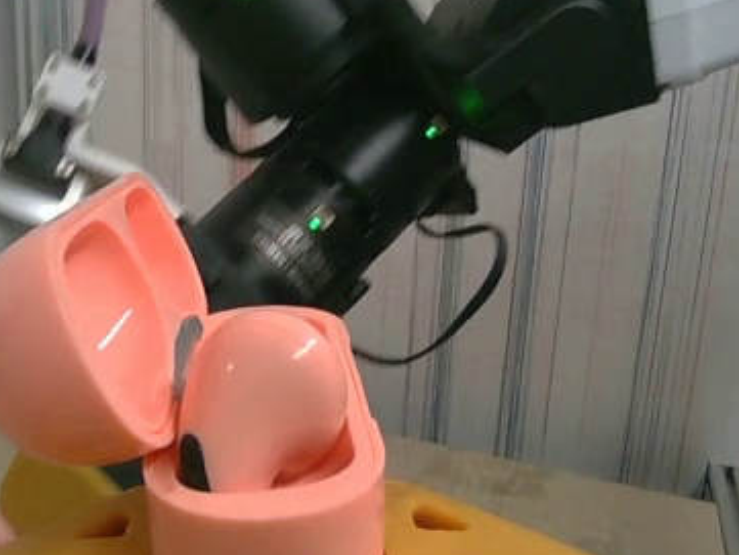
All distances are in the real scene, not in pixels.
The distance from the spot at column 480, row 336 to the spot at column 346, row 84 is 554 millimeters.
The distance from the spot at column 297, row 54 to the spot at column 465, row 3 is 82 millimeters.
The distance from the spot at column 572, row 52 to the spot at column 514, row 367 is 564 millimeters.
The camera's distance to the spot at column 514, row 367 is greater than its distance to the spot at column 346, row 84 by 523 millimeters.
From where the picture was taken, the spot at column 572, row 52 is about 284 millimeters away.
The spot at column 303, row 363 is at a depth of 72 millimeters.
Relative to the camera, the spot at column 297, row 54 sits at a depth of 269 millimeters.
Of the two, the spot at column 480, row 336 and the spot at column 465, row 3, the one nearest the camera is the spot at column 465, row 3.
